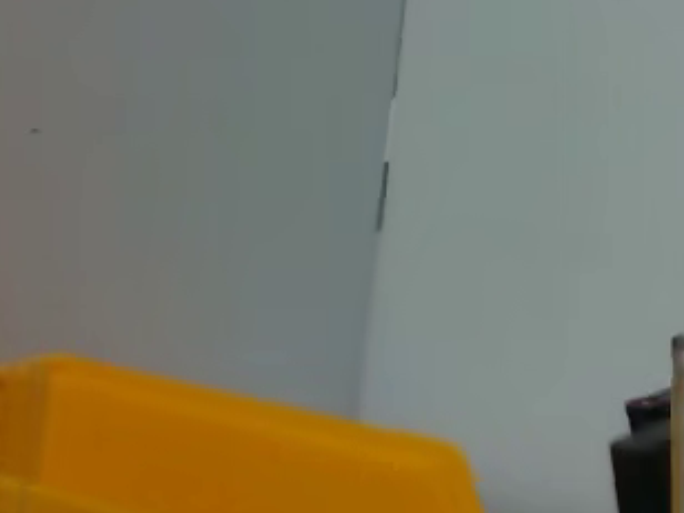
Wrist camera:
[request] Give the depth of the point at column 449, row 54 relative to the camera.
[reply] approximately 83.1 cm
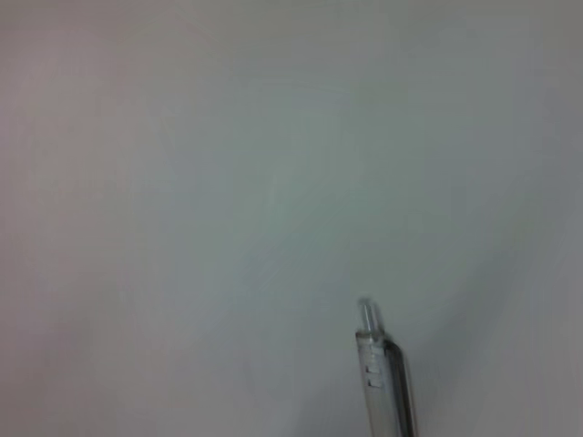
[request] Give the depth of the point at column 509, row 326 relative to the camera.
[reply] approximately 21.3 cm
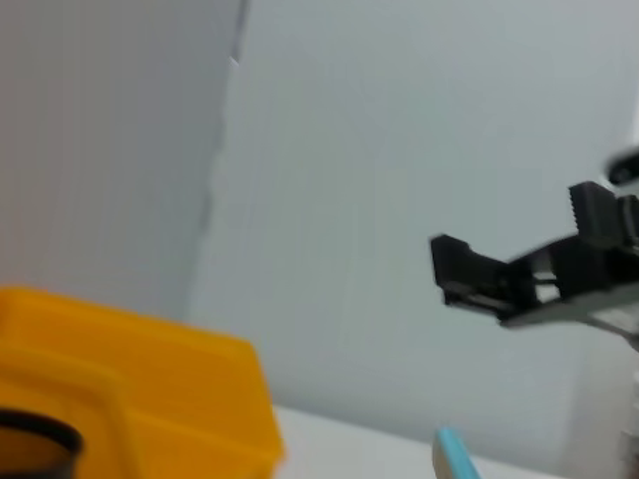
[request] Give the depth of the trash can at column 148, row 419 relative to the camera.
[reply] approximately 53.0 cm
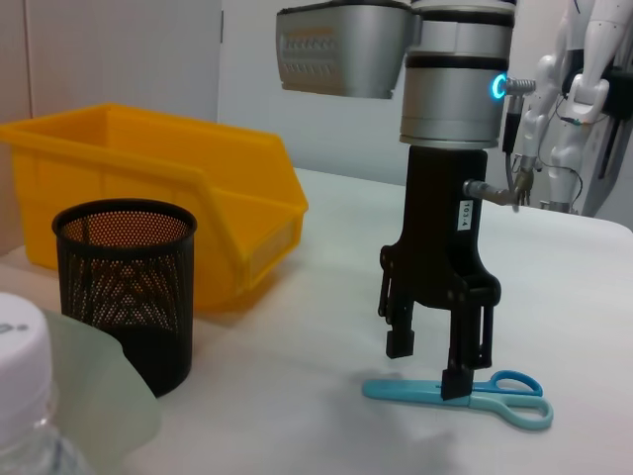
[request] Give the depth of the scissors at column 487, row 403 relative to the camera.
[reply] approximately 39.7 cm
